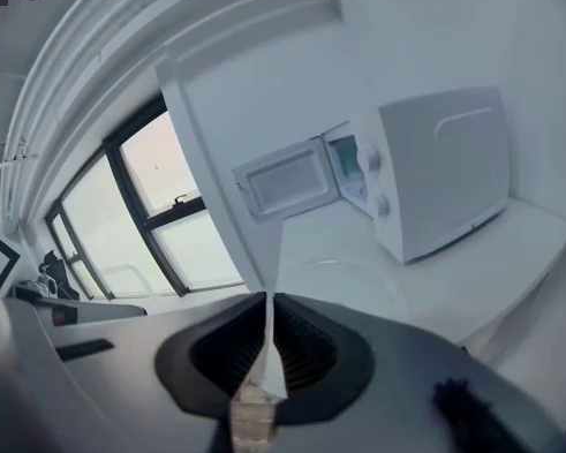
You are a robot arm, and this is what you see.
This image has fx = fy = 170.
- Point [301, 281] is how far from point [137, 191] in inches? Number only.
= 63.3
- I want to know how far point [137, 291] is from the camera. Measure in inches. Number only.
= 67.3
- Is it the case that point [400, 186] is closer to the camera than point [299, 241]? Return a boolean.
= true
- point [172, 111] vs point [163, 242], which is further away
= point [163, 242]
- Could you estimate how far point [301, 281] is from the camera in inches? Number only.
= 13.2
- Give me the range from the camera to point [137, 191]. Measure in inches. Number only.
= 47.3
- how far is it point [163, 242] to point [400, 186]
Measure in inches. Number only.
= 67.5
